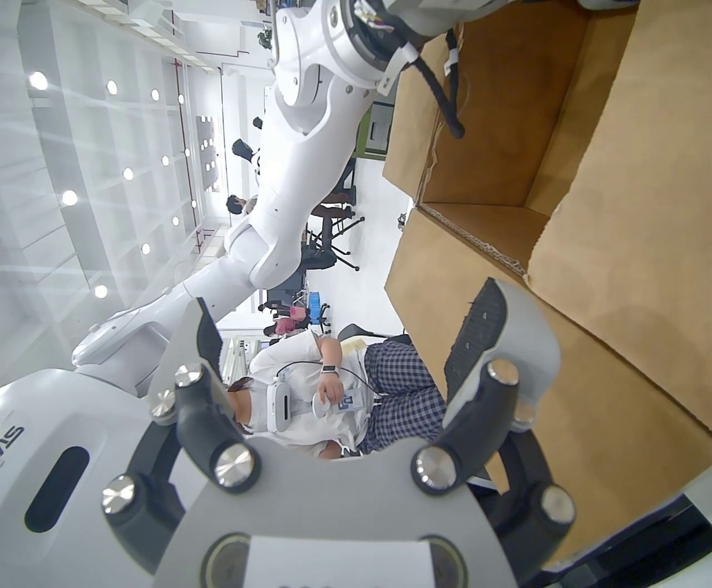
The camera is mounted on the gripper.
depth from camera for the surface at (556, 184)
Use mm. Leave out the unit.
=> 289
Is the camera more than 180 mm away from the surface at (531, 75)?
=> yes
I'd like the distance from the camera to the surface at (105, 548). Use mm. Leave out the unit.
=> 182
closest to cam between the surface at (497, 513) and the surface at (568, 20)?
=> surface at (497, 513)
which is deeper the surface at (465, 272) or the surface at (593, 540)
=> surface at (465, 272)
